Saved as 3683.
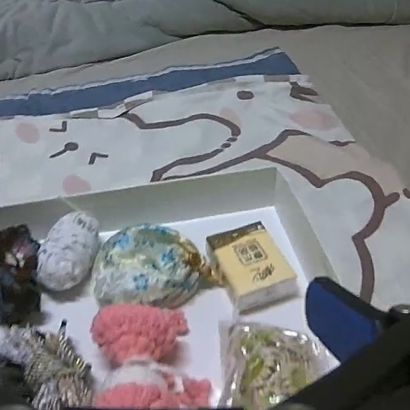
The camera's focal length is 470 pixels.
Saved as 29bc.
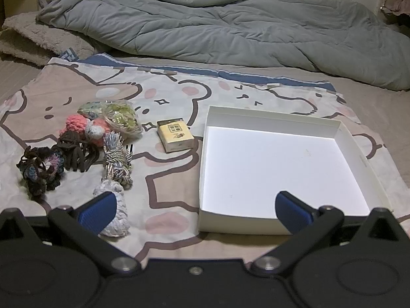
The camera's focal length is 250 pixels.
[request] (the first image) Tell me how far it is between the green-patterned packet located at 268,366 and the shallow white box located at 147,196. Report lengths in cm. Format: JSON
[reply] {"estimate_cm": 20.8}
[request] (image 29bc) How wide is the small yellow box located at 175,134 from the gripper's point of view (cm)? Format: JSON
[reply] {"estimate_cm": 6.0}
